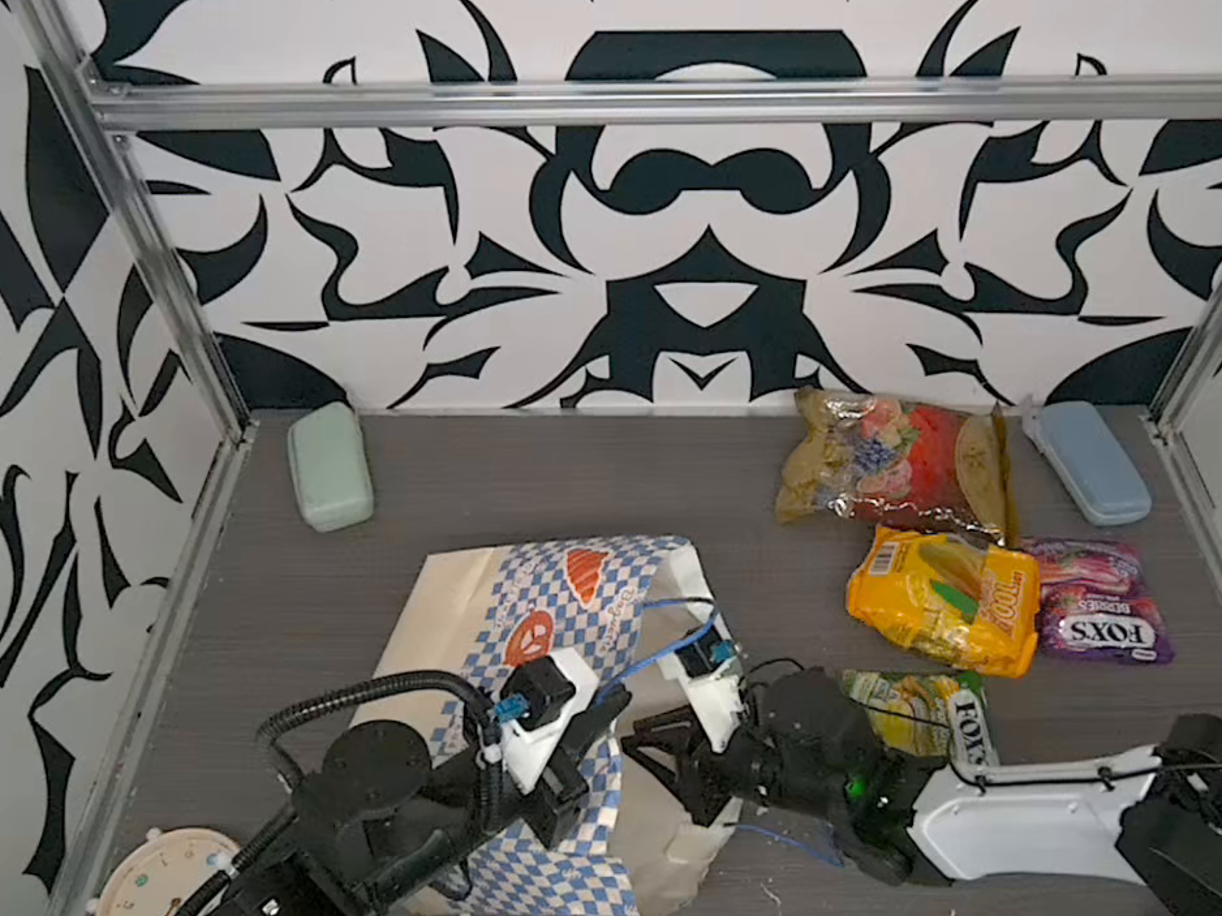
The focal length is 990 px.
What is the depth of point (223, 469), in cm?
125.7
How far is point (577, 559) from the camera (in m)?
0.808
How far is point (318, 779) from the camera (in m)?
0.521
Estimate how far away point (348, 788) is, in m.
0.518
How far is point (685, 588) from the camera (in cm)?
83.3
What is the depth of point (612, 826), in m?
0.651
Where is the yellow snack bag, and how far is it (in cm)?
(975, 602), 98.9 cm
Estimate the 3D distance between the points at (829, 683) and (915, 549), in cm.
38.5
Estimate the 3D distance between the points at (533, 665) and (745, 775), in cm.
25.2
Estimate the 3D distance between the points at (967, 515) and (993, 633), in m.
0.151
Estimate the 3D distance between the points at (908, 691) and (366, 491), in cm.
63.0
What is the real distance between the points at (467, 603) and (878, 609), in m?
0.413
